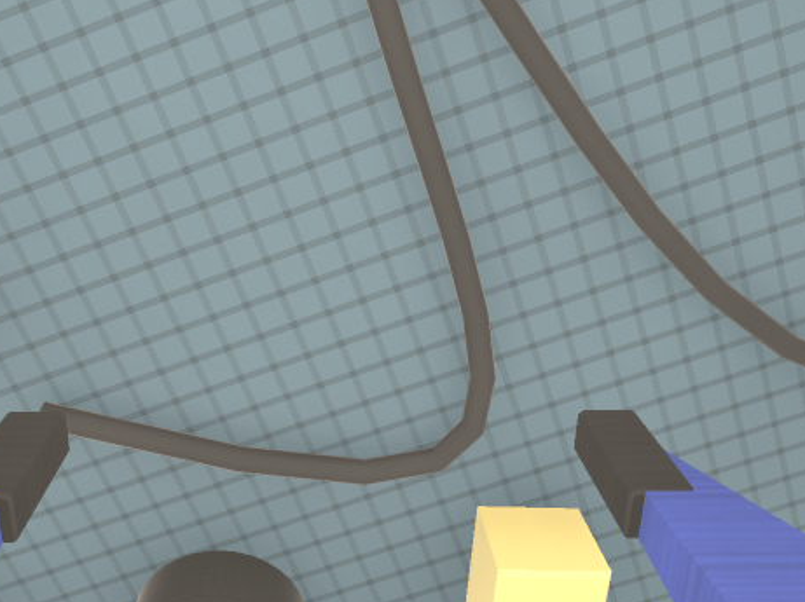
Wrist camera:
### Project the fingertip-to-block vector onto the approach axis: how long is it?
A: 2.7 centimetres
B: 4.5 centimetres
A

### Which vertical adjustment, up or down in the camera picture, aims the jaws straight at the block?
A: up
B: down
B

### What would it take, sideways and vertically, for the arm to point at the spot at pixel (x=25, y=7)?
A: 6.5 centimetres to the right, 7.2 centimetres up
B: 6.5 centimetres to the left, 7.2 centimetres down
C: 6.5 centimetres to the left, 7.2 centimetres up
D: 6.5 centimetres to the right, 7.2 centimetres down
C

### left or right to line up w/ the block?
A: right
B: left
A

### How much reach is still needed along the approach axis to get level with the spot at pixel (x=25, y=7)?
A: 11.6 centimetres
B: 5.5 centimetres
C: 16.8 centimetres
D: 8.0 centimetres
B

